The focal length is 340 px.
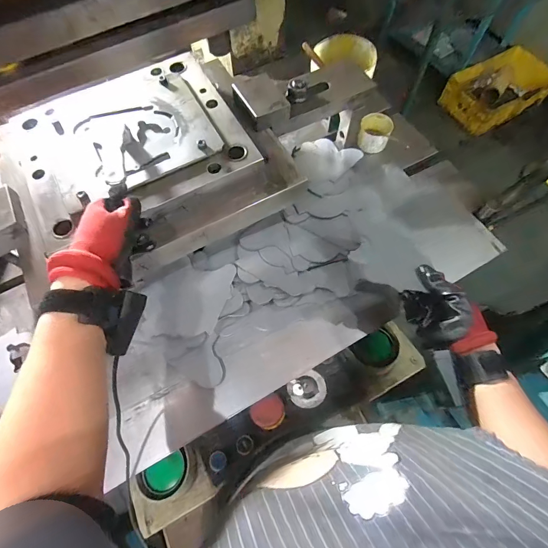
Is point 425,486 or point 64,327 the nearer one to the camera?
point 425,486

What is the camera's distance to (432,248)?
0.67 m

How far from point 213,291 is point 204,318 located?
0.05 metres

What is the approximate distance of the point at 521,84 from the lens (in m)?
1.93

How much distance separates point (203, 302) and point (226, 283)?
49 millimetres

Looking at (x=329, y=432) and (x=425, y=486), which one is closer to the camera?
(x=425, y=486)

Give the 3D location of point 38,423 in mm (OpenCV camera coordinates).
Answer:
(-182, 115, 250)

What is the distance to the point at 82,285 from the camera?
30.6cm

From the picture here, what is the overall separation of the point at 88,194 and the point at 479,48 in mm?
2476

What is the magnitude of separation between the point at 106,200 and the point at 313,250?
0.34m

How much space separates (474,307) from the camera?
45.9 cm

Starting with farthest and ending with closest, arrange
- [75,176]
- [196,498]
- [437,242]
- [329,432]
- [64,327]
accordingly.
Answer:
[437,242] > [196,498] > [75,176] > [329,432] > [64,327]

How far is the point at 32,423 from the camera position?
0.25 meters

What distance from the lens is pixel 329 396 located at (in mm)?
610

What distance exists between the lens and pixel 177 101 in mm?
521

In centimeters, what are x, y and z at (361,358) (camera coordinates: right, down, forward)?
(16.0, 15.5, 62.7)

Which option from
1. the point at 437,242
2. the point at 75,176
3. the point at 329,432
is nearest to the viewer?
the point at 329,432

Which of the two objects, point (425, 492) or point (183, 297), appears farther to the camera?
point (183, 297)

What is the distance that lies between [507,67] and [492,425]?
2223mm

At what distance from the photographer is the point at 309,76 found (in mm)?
715

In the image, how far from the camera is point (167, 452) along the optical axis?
507 mm

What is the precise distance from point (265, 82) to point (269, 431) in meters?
0.59

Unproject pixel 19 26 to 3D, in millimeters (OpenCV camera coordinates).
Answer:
(-186, -181, 235)
